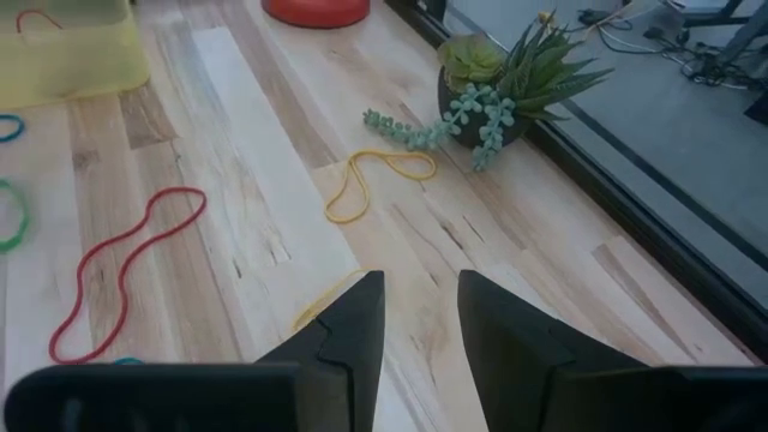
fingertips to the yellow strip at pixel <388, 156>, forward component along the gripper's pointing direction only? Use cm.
26.9

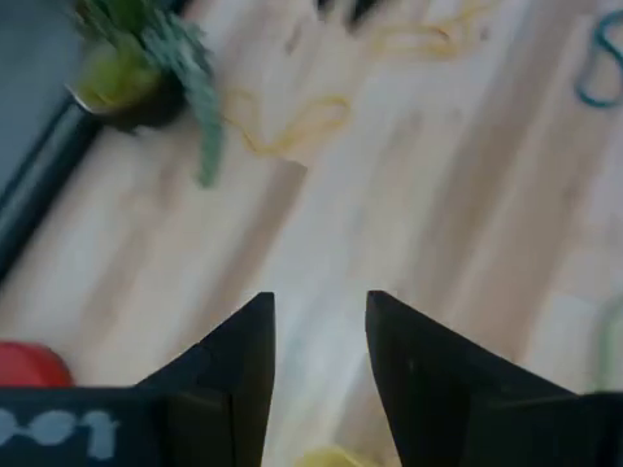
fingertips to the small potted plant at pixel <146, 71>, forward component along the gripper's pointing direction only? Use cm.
25.7

